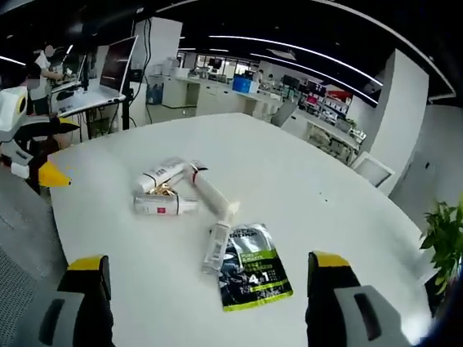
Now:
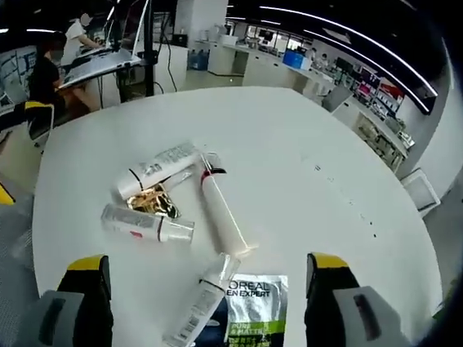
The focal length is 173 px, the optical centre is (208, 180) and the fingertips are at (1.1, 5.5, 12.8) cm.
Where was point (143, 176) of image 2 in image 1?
[156, 176]
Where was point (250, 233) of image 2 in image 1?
[233, 199]
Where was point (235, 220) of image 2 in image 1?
[222, 194]
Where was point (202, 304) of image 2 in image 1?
[220, 235]
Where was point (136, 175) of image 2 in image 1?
[151, 176]
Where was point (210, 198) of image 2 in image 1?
[201, 186]
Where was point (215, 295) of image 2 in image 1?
[226, 230]
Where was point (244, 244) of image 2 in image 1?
[231, 202]
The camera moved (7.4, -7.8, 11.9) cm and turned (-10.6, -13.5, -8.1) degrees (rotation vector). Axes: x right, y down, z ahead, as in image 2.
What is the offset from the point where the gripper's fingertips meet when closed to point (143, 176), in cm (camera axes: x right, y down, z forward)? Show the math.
In image 1: (156, 176)
Lens distortion: small
Without the rotation = (156, 176) rotated by (10.6, 13.5, 8.1) degrees = (201, 140)
Parallax in x = 201 − 143 = 58 px
Pixels from centre = 201 − 208 = -7 px
Depth = (focal length × move right − pixels from centre × move ahead) / parallax = (173 × 7.4 − (-7) × 11.9) / 58 = (1280.2 − (-83.3)) / 58 = 1363.5 / 58 = 23.5 cm
Right of the camera ≈ -9.3 cm
Down from the camera ≈ -0.5 cm
Offset = (right, down, depth) − fingertips = (-9.3, -0.5, 23.5) − (1.1, 5.5, 12.8) = (-10.4, -6.0, 10.7) cm
Is that point where the fingertips would close? no
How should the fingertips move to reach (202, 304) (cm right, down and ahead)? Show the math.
In image 1: (220, 235)
Lens distortion: too large to triangulate
Estimated depth ≈ 13.7 cm
Right of the camera ≈ -0.6 cm
Down from the camera ≈ 12.3 cm
Offset = (right, down, depth) − fingertips = (-0.6, 12.3, 13.7) − (1.1, 5.5, 12.8) = (-1.7, 6.8, 0.9) cm
Is that point where the fingertips would close? no
